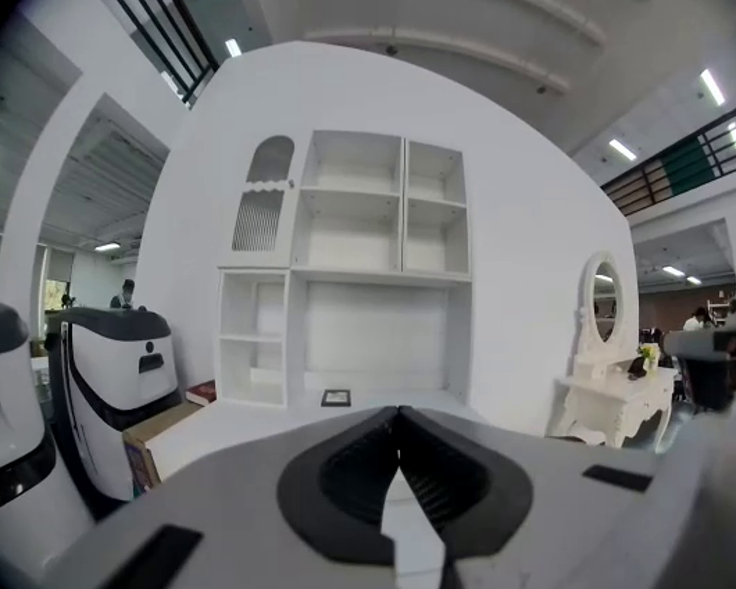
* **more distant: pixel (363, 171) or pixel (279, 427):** pixel (363, 171)
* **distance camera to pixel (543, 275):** 39 in
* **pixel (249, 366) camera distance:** 35 in
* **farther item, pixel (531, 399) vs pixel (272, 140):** pixel (531, 399)
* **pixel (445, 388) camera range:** 36 in
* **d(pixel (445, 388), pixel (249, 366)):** 37 in
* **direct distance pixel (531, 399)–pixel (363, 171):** 63 in
